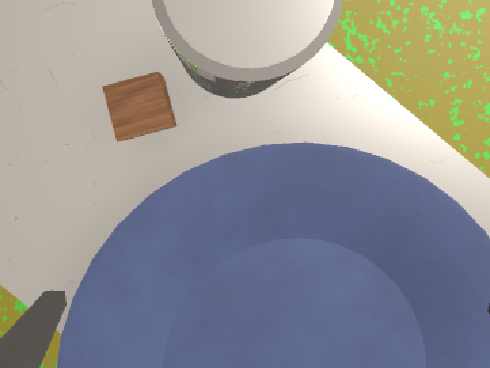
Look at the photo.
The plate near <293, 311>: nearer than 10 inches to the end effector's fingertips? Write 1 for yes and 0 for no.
1
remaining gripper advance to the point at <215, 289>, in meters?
It's 0.124 meters.
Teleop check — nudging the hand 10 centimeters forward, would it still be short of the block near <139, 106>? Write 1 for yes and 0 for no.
1
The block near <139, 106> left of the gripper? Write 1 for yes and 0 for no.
1
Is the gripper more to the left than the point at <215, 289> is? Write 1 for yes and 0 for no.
0
